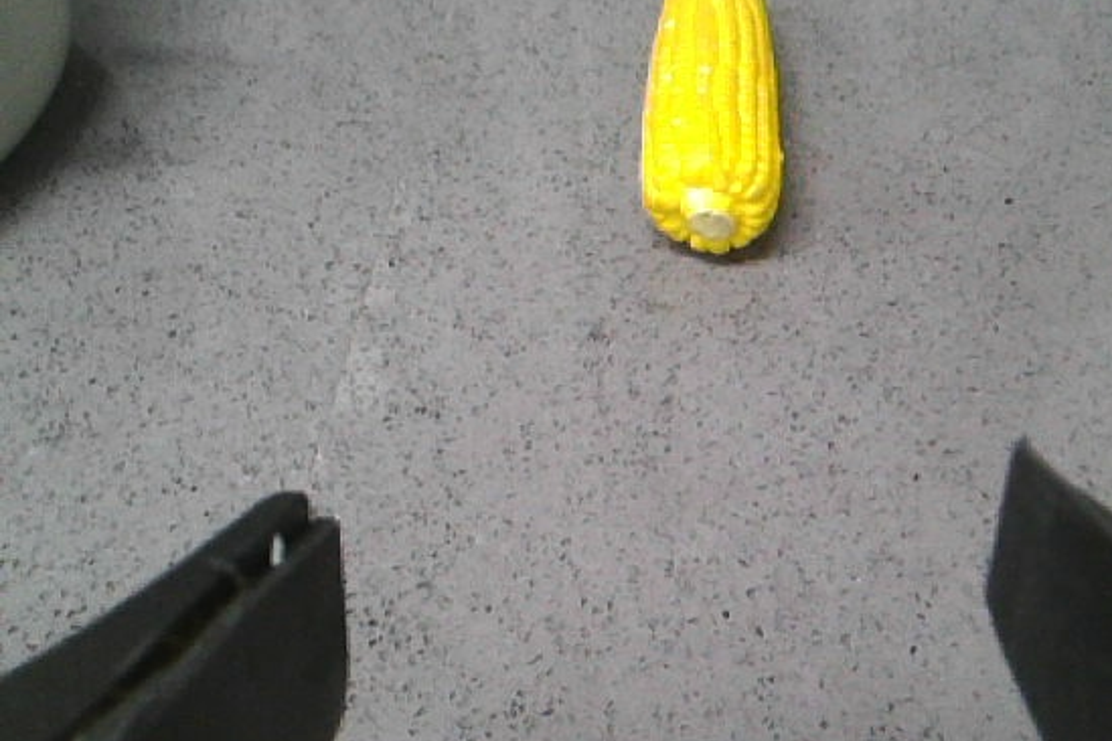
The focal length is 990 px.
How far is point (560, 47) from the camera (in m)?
0.450
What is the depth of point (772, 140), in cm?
35.5
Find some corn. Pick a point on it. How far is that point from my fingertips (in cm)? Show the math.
Where the fingertips would meet: pixel (667, 555), depth ≈ 11.7 cm
Corn: pixel (713, 154), depth ≈ 34.0 cm
Ahead = object depth − fingertip depth = 34.0 − 11.7 = 22.3 cm
Right of the fingertips ≈ 2.2 cm
Down from the fingertips ≈ -7.5 cm
Total distance = √(ahead² + right² + down²) = √(22.3² + 2.2² + (-7.5)²) = 23.6 cm
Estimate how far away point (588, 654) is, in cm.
27.5
